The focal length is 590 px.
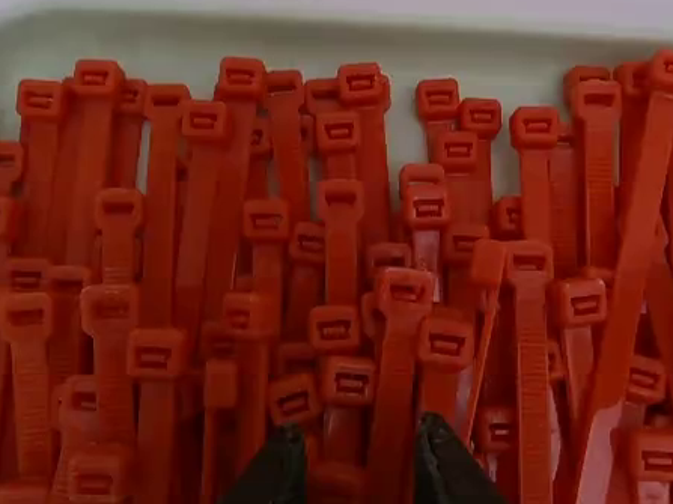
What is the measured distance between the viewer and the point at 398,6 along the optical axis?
5.42 inches

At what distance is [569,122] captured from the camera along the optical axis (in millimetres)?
122

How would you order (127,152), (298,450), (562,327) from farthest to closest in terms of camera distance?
(127,152) → (562,327) → (298,450)

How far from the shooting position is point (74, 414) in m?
0.102

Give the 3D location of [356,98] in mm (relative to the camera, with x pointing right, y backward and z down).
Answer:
(4, -123, -32)

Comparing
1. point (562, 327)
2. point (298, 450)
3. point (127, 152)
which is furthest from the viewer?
point (127, 152)

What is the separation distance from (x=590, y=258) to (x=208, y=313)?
0.075 m

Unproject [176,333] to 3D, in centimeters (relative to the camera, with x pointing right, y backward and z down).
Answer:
(-2.6, -9.9, 1.3)

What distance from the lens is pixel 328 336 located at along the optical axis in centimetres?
10.7

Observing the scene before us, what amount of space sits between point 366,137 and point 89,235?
0.060 metres

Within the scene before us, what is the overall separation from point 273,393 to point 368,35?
0.079 metres

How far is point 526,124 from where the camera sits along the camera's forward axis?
120 millimetres

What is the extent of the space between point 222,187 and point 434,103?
0.050 metres

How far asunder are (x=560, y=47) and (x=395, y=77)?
0.037 m

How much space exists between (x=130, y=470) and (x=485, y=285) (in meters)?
0.069

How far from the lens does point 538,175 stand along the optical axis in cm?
11.8

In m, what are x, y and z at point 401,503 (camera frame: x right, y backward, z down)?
(0.011, -0.102, 0.043)

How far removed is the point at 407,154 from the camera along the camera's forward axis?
5.10 inches

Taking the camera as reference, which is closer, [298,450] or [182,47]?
[298,450]

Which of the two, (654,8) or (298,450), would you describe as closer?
(298,450)

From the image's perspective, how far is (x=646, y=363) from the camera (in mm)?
106

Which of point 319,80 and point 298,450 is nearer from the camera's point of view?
point 298,450

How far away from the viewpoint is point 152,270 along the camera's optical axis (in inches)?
4.59
